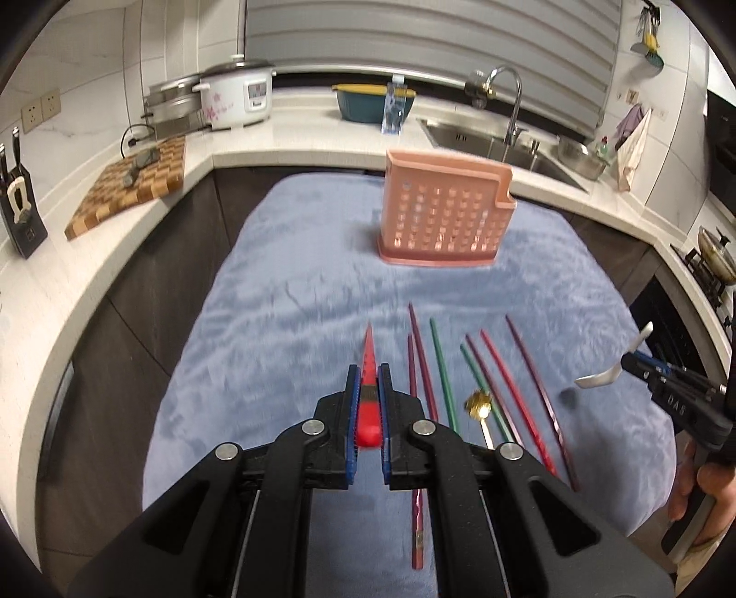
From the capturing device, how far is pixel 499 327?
32.4 centimetres

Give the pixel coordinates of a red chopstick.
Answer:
(369, 364)

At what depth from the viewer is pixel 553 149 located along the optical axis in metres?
0.98

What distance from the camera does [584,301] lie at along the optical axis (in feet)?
1.21

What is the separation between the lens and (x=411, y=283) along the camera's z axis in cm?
36.6

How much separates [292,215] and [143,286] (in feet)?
1.03

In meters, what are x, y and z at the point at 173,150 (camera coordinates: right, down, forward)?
(-0.496, -0.378, 0.519)

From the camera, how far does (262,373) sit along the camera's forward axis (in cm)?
25.6

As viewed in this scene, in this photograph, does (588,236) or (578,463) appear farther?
(588,236)

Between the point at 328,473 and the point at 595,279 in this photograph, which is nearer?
the point at 328,473

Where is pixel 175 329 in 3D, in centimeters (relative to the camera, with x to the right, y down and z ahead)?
(-42.8, 6.8, 51.9)

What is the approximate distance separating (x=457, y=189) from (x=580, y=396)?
0.30 metres

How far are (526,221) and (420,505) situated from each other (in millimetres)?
561

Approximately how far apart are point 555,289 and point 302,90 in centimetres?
117.3

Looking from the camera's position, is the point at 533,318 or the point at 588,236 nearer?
the point at 533,318

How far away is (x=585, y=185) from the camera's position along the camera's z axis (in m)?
0.76

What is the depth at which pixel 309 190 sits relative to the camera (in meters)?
0.54

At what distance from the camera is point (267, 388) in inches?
9.69
